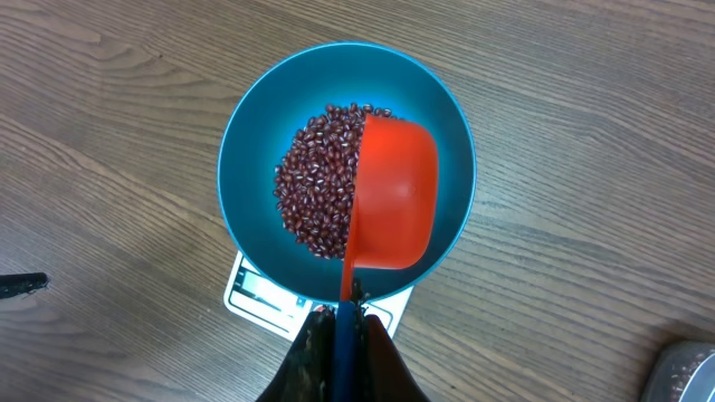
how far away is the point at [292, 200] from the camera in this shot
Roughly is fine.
0.29 metres.
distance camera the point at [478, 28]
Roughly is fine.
0.32 metres.
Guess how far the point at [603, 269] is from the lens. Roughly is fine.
0.30 metres.
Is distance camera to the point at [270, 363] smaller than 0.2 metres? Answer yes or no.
No.
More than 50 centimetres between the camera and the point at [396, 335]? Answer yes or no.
No.
